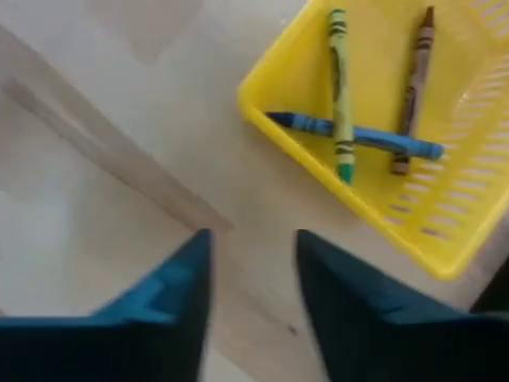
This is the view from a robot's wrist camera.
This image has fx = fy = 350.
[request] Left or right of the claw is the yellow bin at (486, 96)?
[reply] Right.
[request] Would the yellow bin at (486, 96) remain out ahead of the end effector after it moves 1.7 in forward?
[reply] Yes.
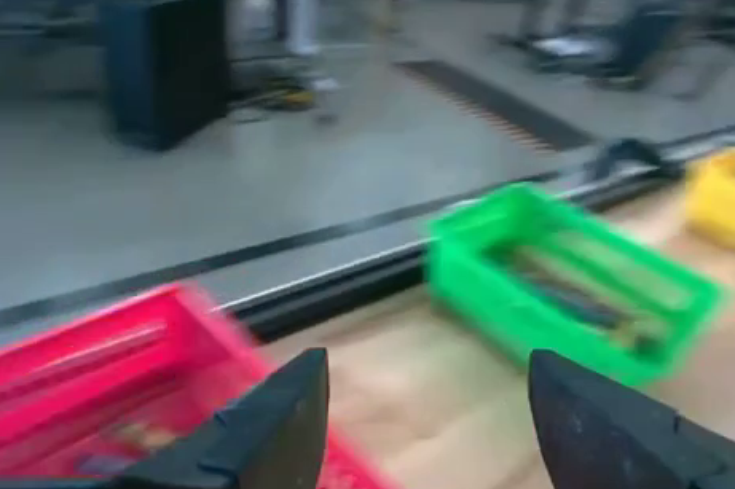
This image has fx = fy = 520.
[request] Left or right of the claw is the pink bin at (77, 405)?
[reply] Left.
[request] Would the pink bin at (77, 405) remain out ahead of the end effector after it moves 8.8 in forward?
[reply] No.
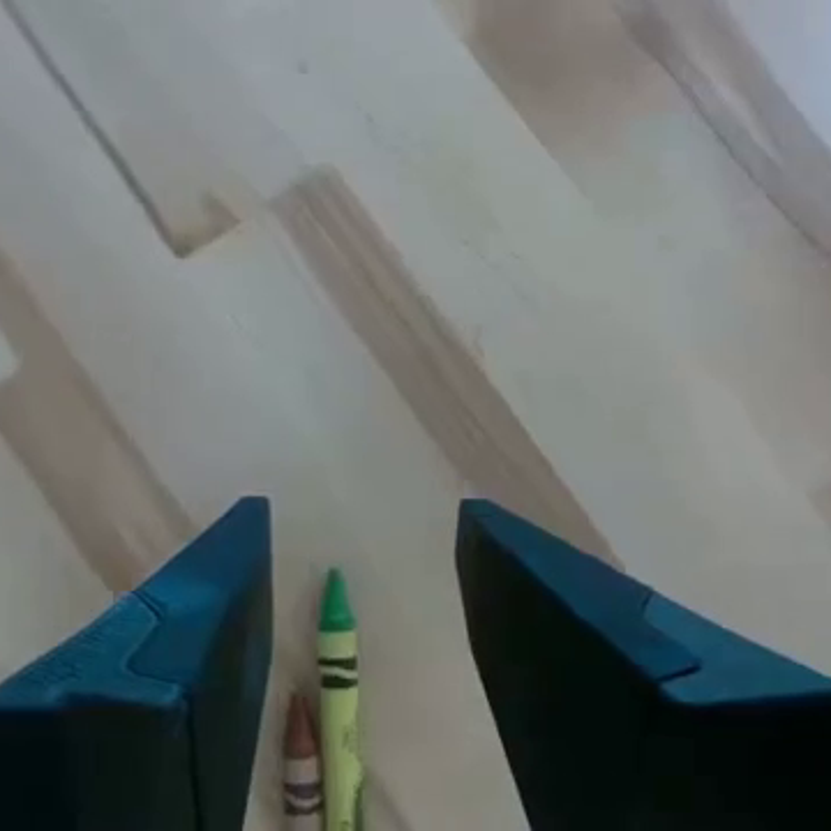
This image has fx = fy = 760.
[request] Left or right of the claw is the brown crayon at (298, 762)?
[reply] Left.
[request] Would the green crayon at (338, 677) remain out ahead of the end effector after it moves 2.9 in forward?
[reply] No.
